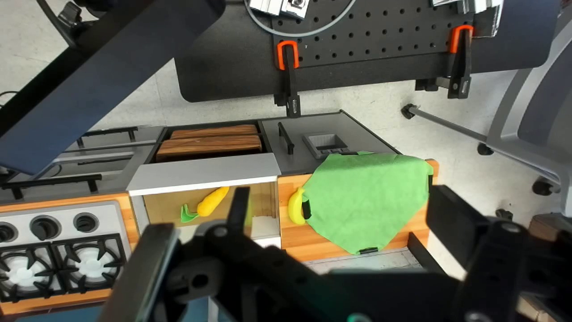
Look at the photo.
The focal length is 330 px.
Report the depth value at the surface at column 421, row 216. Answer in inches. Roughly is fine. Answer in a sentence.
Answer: The surface at column 421, row 216 is at a depth of 35 inches.
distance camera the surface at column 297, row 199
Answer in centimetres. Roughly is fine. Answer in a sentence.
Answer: The depth of the surface at column 297, row 199 is 76 centimetres.
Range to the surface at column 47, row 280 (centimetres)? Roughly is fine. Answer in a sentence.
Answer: In camera coordinates, the surface at column 47, row 280 has a depth of 73 centimetres.
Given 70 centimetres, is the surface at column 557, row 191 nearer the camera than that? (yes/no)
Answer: No
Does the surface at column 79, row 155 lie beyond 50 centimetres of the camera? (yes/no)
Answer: Yes
